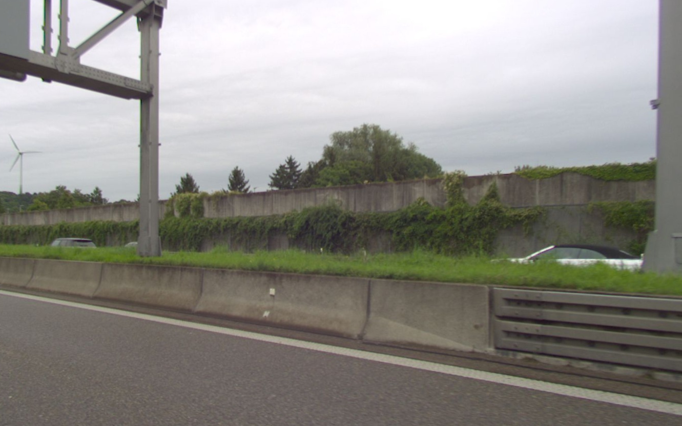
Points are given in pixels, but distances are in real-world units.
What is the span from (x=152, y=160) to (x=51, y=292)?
13.5ft

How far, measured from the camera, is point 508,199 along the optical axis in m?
36.1

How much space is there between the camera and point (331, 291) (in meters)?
7.39

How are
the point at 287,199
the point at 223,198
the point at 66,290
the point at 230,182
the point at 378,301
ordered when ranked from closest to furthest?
the point at 378,301, the point at 66,290, the point at 287,199, the point at 223,198, the point at 230,182

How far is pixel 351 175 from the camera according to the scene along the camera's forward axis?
210 feet

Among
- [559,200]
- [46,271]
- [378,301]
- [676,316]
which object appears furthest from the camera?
[559,200]

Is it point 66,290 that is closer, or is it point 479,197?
point 66,290

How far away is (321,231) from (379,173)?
70.0 feet

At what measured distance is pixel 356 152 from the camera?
73.1m

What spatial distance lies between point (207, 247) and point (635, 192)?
28.8 meters

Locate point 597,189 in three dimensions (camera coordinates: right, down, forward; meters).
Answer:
(15.53, -1.35, 33.70)

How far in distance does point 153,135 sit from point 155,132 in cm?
10

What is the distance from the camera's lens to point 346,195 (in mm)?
42634

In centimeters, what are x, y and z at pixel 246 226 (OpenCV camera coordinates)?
(-888, 120, 4726)

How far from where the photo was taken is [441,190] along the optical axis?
126 feet

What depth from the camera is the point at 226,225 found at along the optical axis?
4902 centimetres

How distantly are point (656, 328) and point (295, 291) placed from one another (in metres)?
5.71

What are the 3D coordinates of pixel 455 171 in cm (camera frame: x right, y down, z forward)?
(809, -288, 3820)

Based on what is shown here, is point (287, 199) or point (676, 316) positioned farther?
point (287, 199)

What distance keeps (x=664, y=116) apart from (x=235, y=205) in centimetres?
4515

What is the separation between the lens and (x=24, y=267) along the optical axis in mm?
13203

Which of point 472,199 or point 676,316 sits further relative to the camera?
point 472,199

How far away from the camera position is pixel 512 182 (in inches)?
1420
